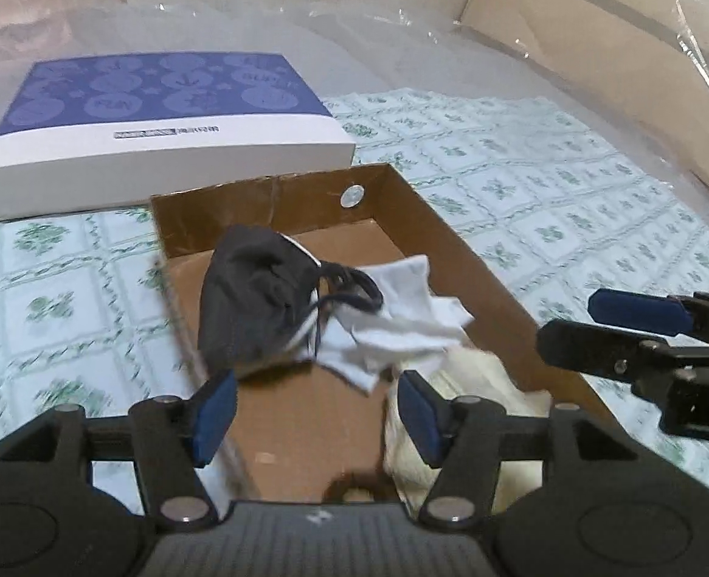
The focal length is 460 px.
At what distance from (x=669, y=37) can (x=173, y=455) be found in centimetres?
150.3

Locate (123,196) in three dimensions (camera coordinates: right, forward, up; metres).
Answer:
(-0.203, 0.358, 0.081)

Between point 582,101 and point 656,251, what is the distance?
0.74 metres

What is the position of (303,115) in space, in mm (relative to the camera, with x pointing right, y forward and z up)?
(-51, 440, 177)

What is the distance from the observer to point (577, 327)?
0.520 feet

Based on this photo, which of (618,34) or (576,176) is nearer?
(576,176)

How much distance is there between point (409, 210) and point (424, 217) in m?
0.02

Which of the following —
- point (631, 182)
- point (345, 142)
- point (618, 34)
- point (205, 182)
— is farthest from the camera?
point (618, 34)

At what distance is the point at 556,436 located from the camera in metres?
0.08

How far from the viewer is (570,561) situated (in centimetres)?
4.6

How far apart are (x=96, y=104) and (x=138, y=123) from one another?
0.07 m

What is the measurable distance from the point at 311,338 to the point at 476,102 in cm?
67.8

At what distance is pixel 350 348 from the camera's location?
0.31 metres

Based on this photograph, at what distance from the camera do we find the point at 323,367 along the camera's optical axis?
0.31 meters

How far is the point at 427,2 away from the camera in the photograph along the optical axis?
4.529 ft

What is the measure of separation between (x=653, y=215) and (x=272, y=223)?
67.8cm

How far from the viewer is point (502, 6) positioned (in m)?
1.36

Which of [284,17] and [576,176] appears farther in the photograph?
[284,17]

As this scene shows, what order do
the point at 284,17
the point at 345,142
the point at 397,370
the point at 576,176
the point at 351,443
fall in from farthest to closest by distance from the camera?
the point at 284,17
the point at 576,176
the point at 345,142
the point at 397,370
the point at 351,443

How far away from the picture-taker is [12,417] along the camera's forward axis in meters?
0.21

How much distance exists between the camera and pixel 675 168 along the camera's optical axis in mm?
964

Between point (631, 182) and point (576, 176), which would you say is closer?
point (576, 176)

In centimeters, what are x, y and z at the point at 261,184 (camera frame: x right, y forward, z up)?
(-7.2, 33.9, 8.0)
